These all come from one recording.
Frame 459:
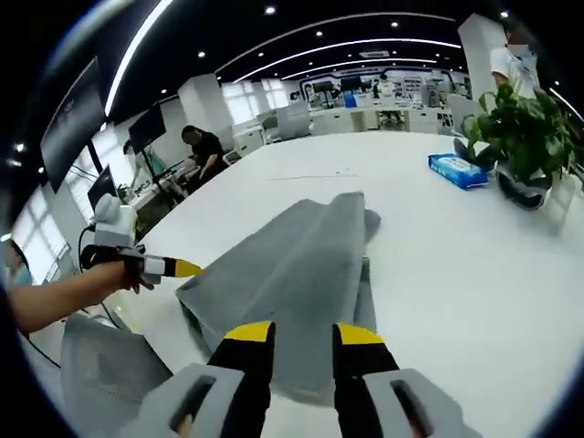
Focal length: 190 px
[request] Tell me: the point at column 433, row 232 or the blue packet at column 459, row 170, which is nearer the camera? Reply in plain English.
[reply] The point at column 433, row 232 is the nearer one.
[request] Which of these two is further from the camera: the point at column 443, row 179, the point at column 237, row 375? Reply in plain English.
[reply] It would be the point at column 443, row 179.
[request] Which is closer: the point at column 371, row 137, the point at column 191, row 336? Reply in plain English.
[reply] Pretty sure it's the point at column 191, row 336.
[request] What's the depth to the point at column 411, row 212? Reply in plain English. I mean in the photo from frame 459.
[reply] Looks like 0.321 m.
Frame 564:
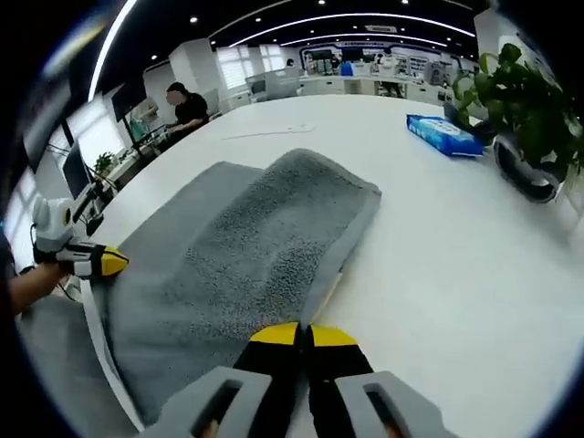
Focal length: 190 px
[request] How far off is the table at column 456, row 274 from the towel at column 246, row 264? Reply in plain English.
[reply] Best guess: 0.178 m.
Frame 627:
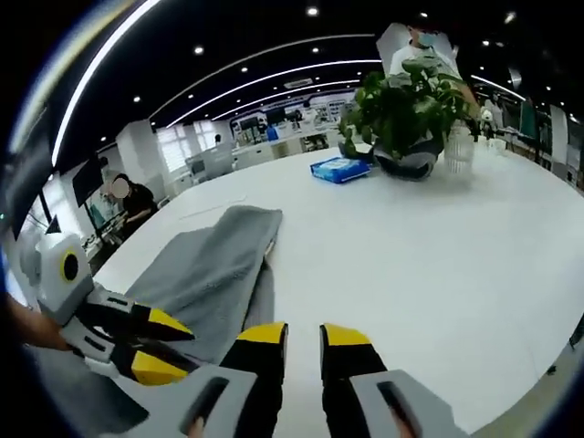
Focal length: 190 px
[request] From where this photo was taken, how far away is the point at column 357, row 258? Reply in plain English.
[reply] Looks like 0.241 m.
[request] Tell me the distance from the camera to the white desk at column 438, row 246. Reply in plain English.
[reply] 0.210 m.
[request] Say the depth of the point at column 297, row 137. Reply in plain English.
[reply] Its depth is about 2.737 m.
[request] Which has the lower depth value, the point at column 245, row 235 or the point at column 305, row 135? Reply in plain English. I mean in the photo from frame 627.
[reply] The point at column 245, row 235, by the look of it.
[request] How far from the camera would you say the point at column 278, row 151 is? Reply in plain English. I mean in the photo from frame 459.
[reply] Roughly 0.975 m.
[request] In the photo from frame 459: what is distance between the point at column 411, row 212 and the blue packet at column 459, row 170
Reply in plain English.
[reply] Somewhere around 0.221 m.
